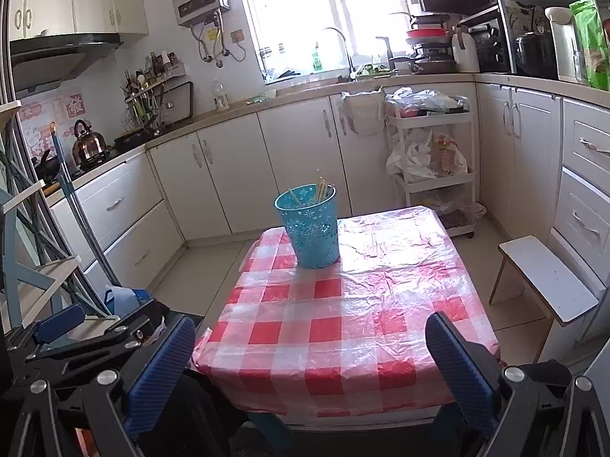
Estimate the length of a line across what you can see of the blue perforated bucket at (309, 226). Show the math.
Real span ≈ 19.5 cm
Opposite edges: (304, 185), (309, 268)
Span in pixels = √((309 − 304)² + (268 − 185)²) = 83 px
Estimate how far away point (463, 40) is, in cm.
103.7
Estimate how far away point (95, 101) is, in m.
1.478
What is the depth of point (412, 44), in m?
1.265
